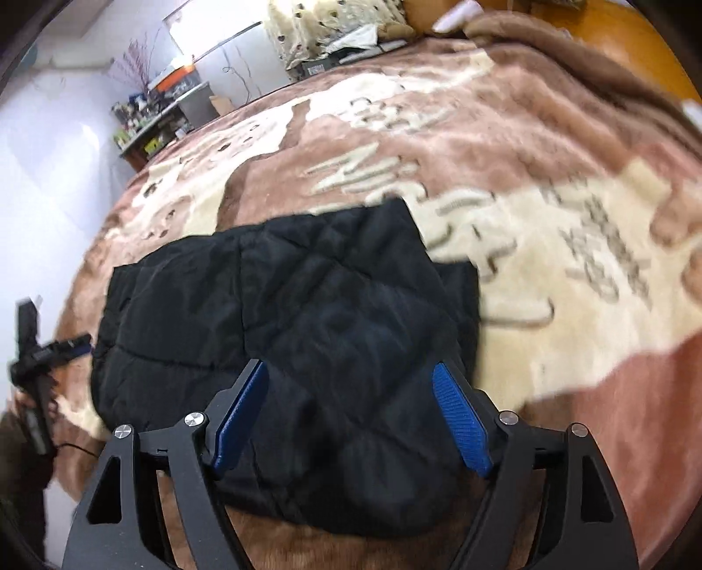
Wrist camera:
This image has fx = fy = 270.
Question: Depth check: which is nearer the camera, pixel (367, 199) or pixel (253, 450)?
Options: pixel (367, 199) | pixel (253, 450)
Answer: pixel (253, 450)

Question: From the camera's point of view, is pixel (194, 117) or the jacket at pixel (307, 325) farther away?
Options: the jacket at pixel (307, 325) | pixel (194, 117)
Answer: pixel (194, 117)

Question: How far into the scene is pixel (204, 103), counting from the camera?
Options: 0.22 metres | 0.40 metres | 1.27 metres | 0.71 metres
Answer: 1.27 metres

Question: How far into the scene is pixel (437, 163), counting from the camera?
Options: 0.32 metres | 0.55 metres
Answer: 0.32 metres

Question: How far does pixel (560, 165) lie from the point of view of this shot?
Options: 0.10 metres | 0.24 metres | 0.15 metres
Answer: 0.24 metres

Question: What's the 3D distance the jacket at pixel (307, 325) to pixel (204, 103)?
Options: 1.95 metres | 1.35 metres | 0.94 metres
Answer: 1.95 metres

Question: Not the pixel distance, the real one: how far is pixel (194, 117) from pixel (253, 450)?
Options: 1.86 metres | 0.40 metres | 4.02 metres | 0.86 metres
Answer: 1.86 metres

